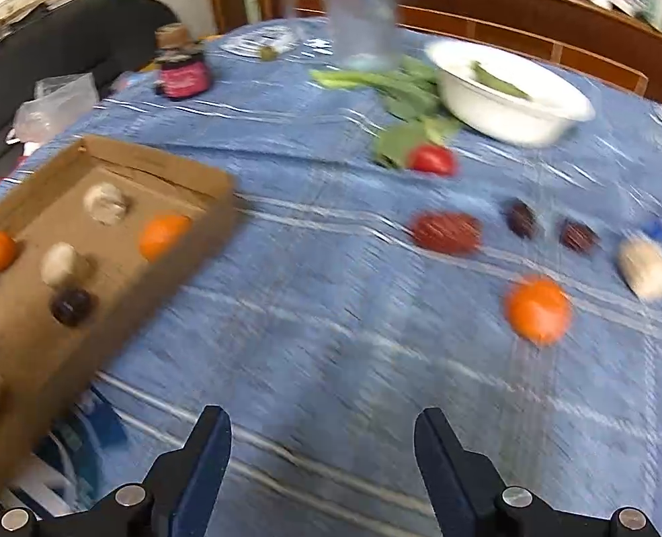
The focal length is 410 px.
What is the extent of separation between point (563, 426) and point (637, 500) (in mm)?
59

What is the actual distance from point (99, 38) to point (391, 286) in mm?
1252

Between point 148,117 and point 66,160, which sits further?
point 148,117

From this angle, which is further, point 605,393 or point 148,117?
point 148,117

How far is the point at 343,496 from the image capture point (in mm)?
154

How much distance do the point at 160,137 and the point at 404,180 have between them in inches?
9.54

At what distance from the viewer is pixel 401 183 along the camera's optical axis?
28.5 cm

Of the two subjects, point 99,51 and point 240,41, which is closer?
point 240,41

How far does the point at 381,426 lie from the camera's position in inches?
6.88

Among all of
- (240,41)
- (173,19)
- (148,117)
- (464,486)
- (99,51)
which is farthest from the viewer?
(173,19)

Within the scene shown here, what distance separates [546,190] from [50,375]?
0.34m

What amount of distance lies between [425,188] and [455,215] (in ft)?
0.17

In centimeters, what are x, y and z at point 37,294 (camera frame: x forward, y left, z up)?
(23.8, 20.6, -1.3)

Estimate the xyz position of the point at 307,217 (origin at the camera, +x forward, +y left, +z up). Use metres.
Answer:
(0.271, 0.015, 0.034)

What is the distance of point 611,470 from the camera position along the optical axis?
0.484ft

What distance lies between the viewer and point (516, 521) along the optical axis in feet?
0.20

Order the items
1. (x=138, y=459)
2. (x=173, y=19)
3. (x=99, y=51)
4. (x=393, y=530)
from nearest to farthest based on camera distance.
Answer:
1. (x=393, y=530)
2. (x=138, y=459)
3. (x=99, y=51)
4. (x=173, y=19)

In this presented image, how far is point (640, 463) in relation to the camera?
5.75 inches

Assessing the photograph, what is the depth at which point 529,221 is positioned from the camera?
0.803 feet

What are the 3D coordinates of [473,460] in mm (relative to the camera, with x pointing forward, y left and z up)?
(82, -33, -43)

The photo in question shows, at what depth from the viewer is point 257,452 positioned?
6.60 inches

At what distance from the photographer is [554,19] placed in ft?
2.14

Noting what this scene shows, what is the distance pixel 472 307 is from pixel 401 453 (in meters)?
0.09
